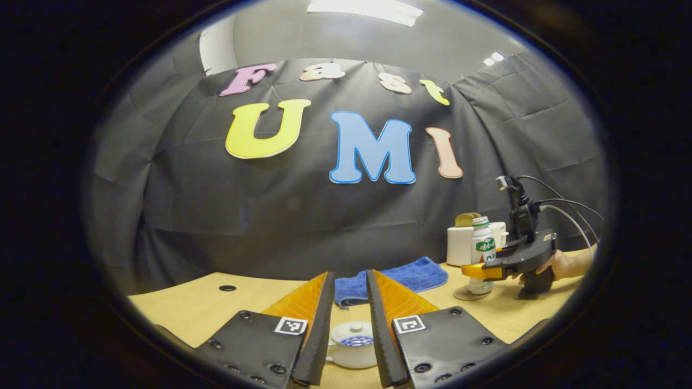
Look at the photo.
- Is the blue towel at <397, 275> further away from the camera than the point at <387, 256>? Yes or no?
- no
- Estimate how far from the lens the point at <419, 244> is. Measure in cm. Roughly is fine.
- 60 cm
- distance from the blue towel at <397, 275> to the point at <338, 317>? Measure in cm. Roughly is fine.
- 26 cm
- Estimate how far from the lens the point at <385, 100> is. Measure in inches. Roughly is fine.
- 28 in
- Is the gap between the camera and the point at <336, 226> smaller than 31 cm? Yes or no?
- no
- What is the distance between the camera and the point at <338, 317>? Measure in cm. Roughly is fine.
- 29 cm
